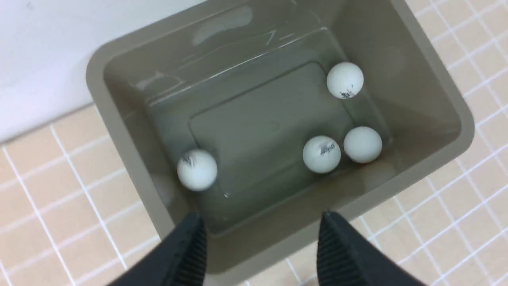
From this photo, how wide is the ball located at (322, 150) (centimetres)? approximately 3.9 centimeters
